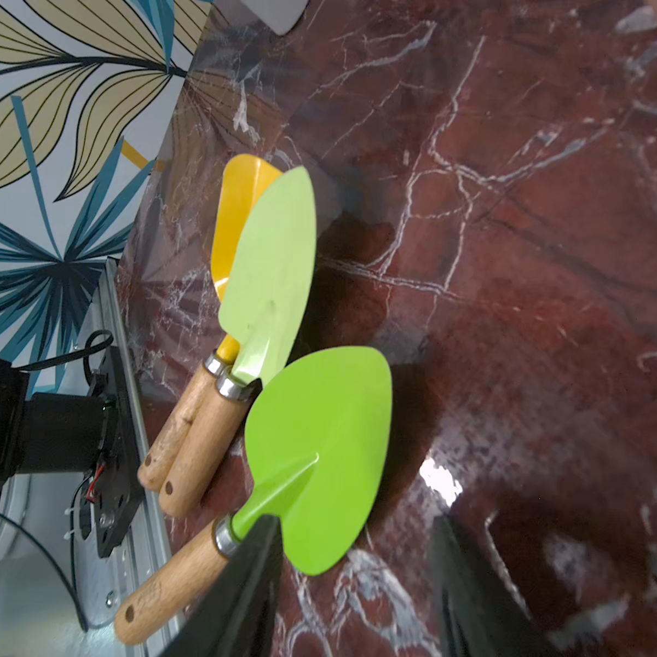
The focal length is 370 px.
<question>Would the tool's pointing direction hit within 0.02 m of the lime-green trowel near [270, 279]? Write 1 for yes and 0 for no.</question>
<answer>0</answer>
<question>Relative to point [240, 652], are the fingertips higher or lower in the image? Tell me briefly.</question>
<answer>The fingertips are higher in the image.</answer>
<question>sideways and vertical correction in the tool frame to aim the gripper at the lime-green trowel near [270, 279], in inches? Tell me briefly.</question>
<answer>You'd move 1.7 in to the left and 1.0 in up.</answer>
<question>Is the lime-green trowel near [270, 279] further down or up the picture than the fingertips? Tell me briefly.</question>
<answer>The lime-green trowel near [270, 279] is further up in the picture.</answer>
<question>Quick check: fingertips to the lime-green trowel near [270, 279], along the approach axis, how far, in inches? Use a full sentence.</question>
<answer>In the gripper's forward direction, the gap from the tips to the lime-green trowel near [270, 279] measures 4.3 in.</answer>
